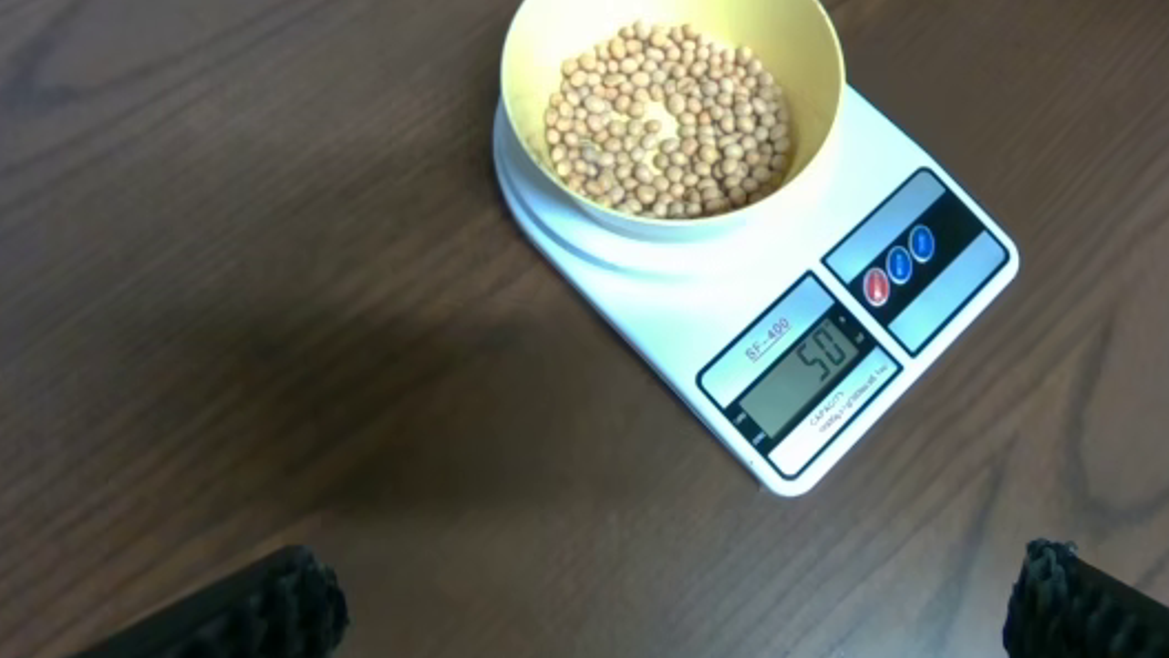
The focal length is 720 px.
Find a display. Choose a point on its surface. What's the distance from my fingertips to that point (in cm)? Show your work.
Where the fingertips would meet: pixel (672, 596), depth ~ 9.5 cm
Display: pixel (815, 362), depth ~ 28.6 cm
Ahead = object depth - fingertip depth = 28.6 - 9.5 = 19.1 cm
Right of the fingertips ~ 5.5 cm
Down from the fingertips ~ -2.5 cm
Total distance = sqrt(ahead**2 + right**2 + down**2) = sqrt(19.1**2 + 5.5**2 + (-2.5)**2) = 20.0 cm
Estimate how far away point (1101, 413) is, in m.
0.30
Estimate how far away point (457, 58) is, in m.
0.34
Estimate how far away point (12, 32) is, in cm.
33.7
